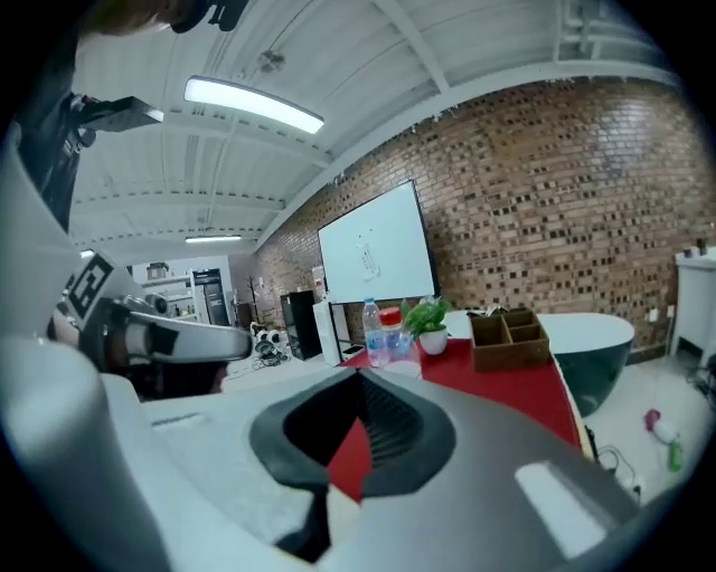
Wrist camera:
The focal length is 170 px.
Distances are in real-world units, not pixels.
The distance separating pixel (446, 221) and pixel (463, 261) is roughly 37 centimeters.
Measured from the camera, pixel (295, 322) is 248 centimeters away.
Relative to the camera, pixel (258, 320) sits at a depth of 447 centimeters.
